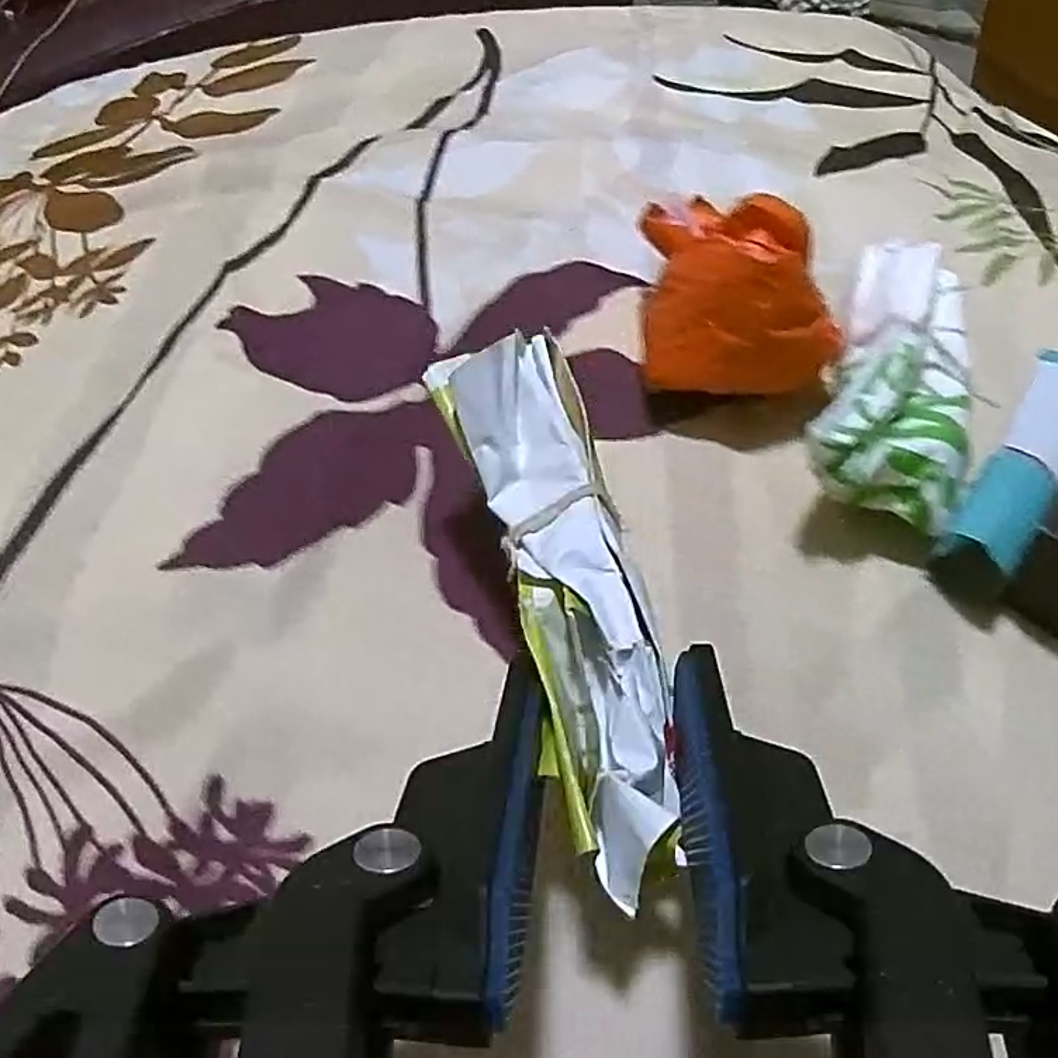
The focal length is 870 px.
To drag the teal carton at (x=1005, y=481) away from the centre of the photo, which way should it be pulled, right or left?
right

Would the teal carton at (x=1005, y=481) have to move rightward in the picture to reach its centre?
no

